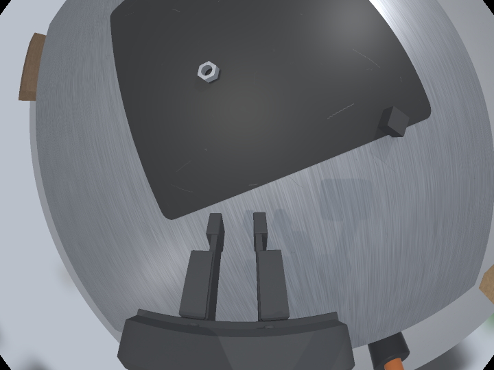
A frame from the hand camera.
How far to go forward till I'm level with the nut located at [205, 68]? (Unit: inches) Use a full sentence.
The forward offset of the nut located at [205, 68] from the gripper's fingertips along the gripper's axis is 4.3 in.
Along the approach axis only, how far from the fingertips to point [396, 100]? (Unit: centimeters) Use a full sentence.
The forward distance from the fingertips along the approach axis to point [396, 100] is 6.3 cm.
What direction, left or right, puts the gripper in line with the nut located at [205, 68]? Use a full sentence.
The lateral correction needed for the nut located at [205, 68] is to the left.
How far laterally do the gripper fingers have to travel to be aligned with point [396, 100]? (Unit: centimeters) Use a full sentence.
The arm's lateral step to align the jaws with point [396, 100] is 16.4 cm right.
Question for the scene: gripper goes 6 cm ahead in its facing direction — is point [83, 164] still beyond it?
Yes
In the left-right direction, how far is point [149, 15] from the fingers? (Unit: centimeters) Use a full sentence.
To line the gripper up with point [149, 15], it needs to move 13.8 cm left.
